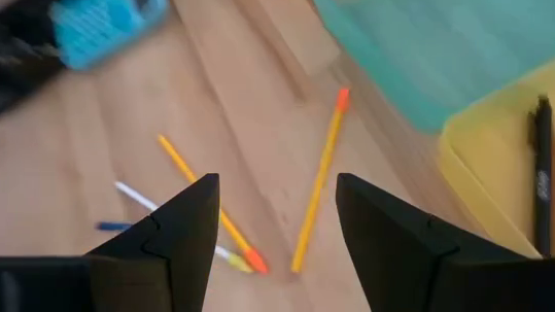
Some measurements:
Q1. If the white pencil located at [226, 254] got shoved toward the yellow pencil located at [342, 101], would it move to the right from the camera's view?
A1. yes

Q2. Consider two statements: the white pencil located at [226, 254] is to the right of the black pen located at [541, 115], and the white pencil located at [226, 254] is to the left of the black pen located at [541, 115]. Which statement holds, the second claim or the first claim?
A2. the second claim

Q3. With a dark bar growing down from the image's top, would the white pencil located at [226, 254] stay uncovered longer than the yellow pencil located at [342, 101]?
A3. yes

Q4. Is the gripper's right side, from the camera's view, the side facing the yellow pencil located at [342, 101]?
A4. yes

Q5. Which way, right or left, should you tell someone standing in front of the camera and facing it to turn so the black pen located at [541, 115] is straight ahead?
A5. left

